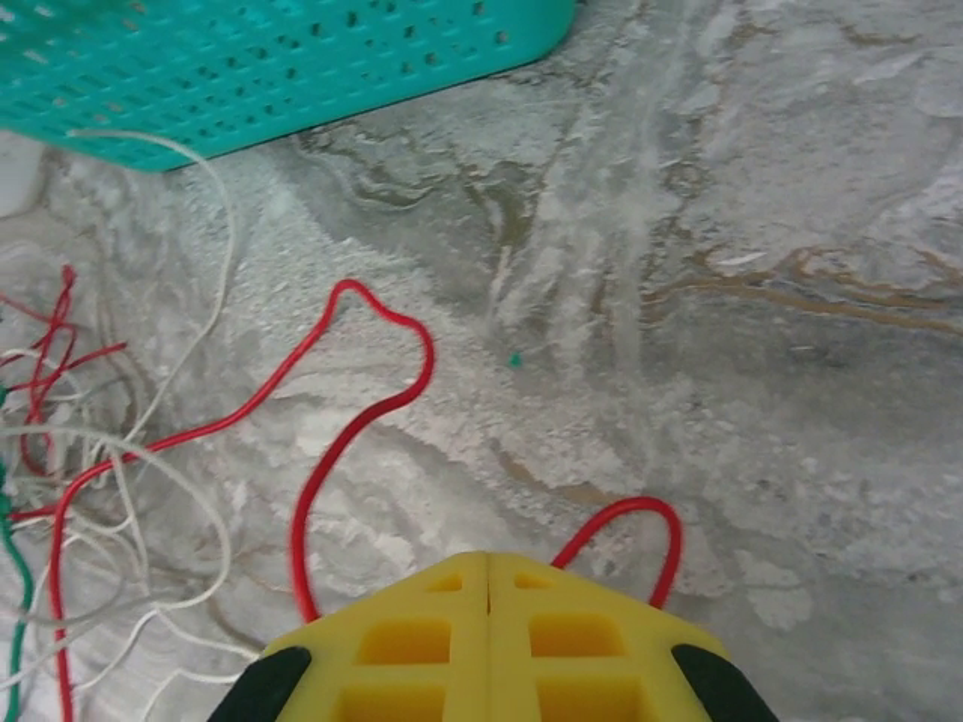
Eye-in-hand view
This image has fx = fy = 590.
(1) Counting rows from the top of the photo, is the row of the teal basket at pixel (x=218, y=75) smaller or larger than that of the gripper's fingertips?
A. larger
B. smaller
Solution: B
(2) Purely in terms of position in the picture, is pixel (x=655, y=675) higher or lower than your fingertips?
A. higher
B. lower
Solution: B
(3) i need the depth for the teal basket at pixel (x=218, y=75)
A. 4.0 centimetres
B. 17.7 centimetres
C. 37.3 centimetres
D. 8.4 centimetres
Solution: B
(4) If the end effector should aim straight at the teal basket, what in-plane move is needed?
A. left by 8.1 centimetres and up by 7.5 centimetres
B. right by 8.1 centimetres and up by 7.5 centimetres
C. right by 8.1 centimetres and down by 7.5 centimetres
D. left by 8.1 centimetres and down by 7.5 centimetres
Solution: A
